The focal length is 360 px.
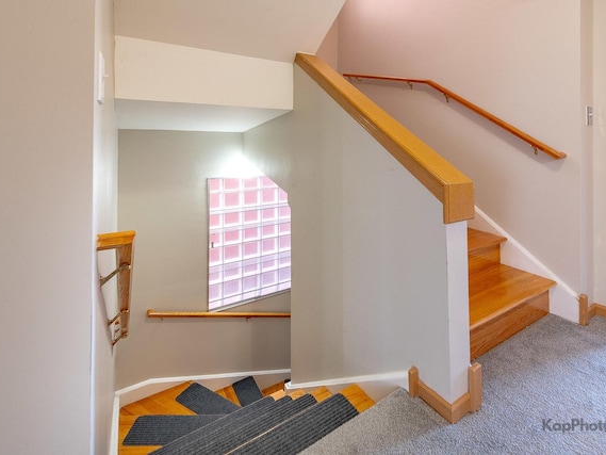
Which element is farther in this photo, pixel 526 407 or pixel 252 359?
pixel 252 359

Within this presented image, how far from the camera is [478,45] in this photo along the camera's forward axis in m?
2.24

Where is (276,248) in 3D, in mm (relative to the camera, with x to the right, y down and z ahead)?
(-294, 237, 3970)

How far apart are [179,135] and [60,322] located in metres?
2.53

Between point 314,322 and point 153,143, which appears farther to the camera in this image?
point 153,143

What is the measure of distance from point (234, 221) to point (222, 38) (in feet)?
6.66

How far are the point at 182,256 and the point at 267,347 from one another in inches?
54.4

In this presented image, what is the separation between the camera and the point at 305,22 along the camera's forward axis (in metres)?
1.87

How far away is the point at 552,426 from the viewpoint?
1202 mm

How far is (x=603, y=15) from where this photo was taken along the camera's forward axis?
1.79 m

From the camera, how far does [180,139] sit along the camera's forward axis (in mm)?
3177

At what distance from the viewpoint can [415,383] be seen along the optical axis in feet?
4.41

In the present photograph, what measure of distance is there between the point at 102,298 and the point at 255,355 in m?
2.81

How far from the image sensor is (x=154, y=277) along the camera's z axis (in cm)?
324

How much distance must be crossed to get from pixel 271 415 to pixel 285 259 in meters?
2.40

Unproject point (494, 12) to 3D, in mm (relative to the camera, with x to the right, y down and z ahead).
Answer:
(1157, -1297, 2127)

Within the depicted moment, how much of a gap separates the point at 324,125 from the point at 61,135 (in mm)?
1216

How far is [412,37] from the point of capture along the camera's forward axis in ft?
9.00

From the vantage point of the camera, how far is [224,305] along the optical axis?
3.64 metres

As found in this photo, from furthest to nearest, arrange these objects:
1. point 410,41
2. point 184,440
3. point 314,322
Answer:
point 410,41 → point 314,322 → point 184,440

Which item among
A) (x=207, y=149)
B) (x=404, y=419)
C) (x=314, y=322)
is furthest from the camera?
(x=207, y=149)

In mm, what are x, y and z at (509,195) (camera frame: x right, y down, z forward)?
(1257, -194, 2143)

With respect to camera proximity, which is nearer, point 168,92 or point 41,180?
point 41,180
